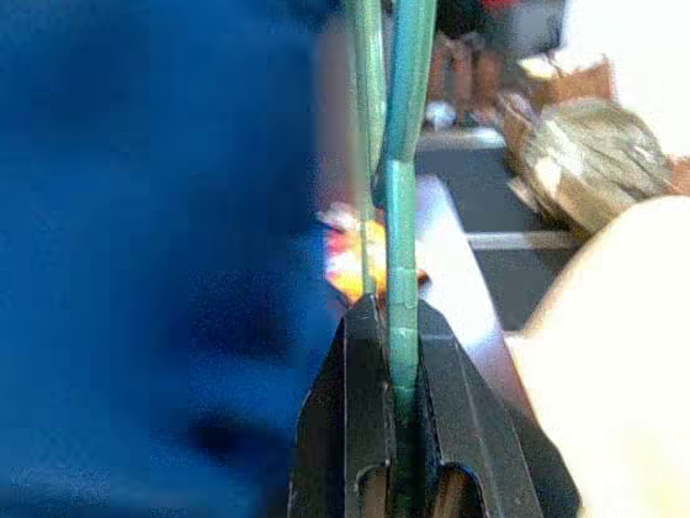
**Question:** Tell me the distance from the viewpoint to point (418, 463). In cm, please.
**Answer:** 7.4

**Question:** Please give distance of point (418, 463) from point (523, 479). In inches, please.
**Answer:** 0.6

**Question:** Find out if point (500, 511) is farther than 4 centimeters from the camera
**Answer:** yes

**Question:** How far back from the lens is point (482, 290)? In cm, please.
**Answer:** 50.7

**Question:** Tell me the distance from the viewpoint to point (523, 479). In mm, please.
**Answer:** 65

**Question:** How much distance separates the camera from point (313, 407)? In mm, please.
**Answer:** 72

